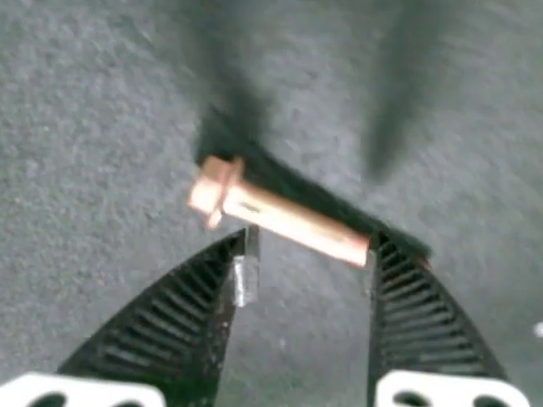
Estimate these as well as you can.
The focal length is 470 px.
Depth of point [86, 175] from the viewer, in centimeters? roughly 14.9 cm
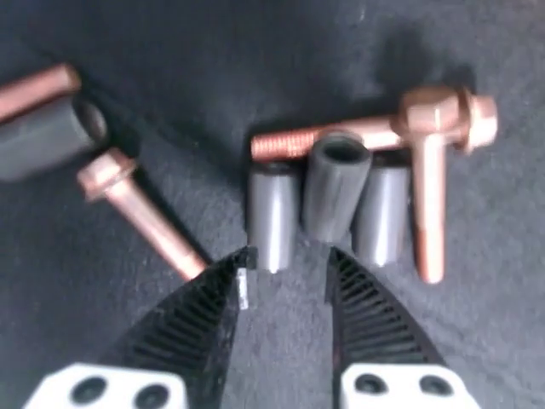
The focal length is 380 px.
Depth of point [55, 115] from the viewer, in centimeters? roughly 11.8 cm
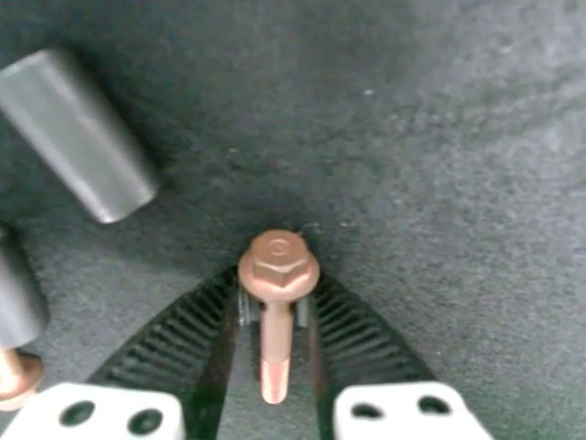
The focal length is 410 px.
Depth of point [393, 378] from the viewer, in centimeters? roughly 8.3 cm
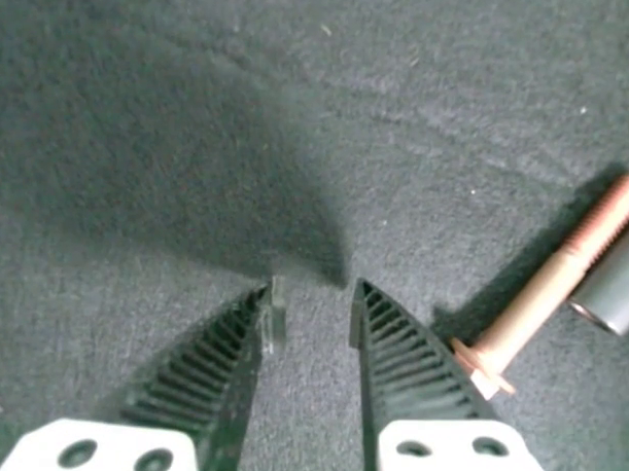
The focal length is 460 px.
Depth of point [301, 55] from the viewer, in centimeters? roughly 12.5 cm
